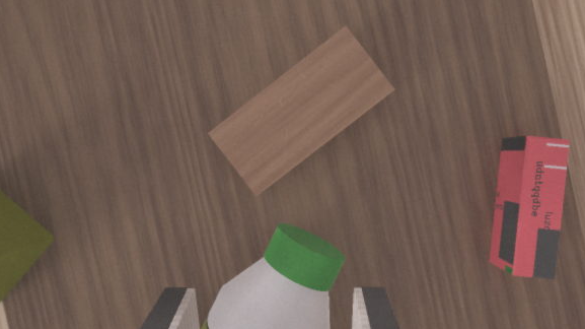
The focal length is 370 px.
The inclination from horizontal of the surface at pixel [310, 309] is 42 degrees.
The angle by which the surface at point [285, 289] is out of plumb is 61 degrees.
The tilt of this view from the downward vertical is 3 degrees.
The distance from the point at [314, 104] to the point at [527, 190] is 0.093 meters.
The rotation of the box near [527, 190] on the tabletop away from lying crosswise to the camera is 85 degrees.
